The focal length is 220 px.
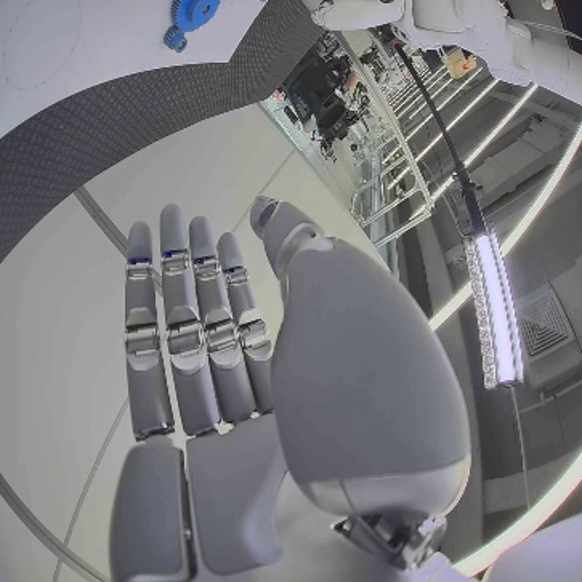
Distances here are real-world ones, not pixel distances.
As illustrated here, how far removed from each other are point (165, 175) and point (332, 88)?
4.538 ft

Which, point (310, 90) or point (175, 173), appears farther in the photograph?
point (310, 90)

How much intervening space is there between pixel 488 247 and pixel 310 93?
5.464 feet

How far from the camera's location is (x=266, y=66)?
0.436 metres

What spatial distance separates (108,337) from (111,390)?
225 mm

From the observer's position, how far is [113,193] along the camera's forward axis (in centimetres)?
88.2

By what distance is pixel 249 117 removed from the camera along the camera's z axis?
1.275 meters

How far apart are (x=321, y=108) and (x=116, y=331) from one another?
6.358 feet

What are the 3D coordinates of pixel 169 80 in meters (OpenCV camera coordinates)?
(-0.182, -0.245, 0.231)

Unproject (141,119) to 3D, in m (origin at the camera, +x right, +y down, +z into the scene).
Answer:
(-0.228, -0.206, 0.244)

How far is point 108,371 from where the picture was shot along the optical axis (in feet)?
2.845

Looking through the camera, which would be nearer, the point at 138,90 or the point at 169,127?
the point at 138,90

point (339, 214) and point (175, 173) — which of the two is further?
point (339, 214)

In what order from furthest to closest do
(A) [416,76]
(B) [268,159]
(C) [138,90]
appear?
(B) [268,159]
(A) [416,76]
(C) [138,90]

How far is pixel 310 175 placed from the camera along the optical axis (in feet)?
4.484

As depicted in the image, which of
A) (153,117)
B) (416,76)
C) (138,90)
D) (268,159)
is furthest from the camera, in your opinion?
(268,159)

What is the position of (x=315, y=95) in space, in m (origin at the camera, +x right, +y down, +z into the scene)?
(0.193, -1.307, 1.521)

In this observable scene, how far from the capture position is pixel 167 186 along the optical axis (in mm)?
1053

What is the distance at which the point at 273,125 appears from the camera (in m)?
1.340

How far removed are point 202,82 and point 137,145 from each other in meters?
0.146

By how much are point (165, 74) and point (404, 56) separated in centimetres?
78.9

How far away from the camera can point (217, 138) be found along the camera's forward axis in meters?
1.179

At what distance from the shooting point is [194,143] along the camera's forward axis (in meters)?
1.114
